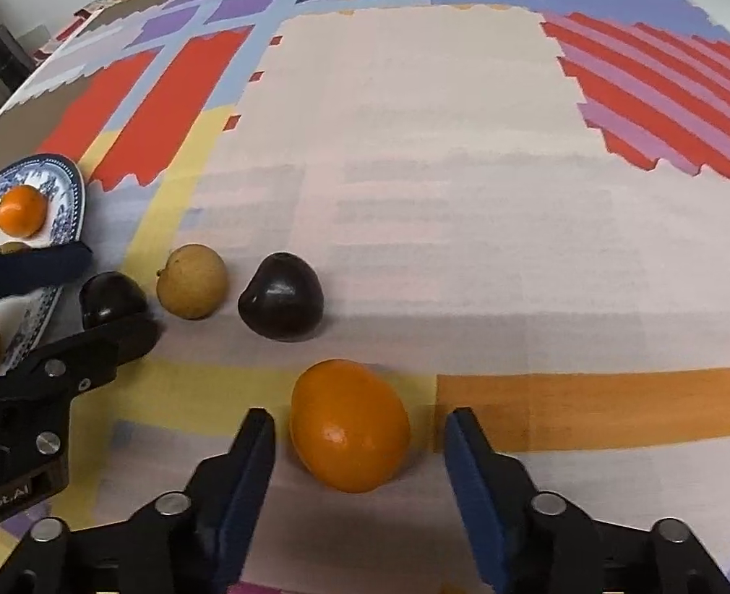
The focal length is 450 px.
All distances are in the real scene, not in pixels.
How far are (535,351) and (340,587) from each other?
0.095 m

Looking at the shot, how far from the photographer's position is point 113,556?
0.206 feet

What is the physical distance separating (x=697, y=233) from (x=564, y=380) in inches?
3.81

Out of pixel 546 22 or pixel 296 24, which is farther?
pixel 296 24

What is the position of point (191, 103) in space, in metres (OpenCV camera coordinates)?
(-0.108, -0.121, 0.246)

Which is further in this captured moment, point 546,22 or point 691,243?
point 546,22

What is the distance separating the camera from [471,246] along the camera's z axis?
0.161 m

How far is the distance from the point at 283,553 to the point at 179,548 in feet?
0.187

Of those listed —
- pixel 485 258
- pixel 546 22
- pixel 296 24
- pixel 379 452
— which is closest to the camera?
pixel 379 452

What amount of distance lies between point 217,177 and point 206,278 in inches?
3.04

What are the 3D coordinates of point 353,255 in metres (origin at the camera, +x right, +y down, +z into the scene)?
(-0.004, -0.016, 0.167)

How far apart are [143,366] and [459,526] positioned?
12.5cm

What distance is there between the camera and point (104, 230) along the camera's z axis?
197 millimetres

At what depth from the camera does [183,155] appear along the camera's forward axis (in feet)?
0.713

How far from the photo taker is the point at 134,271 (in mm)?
179

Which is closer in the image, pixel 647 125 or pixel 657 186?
pixel 657 186

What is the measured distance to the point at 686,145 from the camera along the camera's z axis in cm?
17.7

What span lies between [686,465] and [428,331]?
100mm

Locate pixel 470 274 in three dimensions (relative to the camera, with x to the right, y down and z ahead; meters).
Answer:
(0.038, -0.008, 0.155)

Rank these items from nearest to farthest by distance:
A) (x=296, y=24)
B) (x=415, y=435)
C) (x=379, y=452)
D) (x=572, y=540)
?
1. (x=572, y=540)
2. (x=379, y=452)
3. (x=415, y=435)
4. (x=296, y=24)

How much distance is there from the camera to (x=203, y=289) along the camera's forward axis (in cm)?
14.7

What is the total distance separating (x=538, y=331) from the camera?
0.462 ft

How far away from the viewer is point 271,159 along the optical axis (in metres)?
0.203
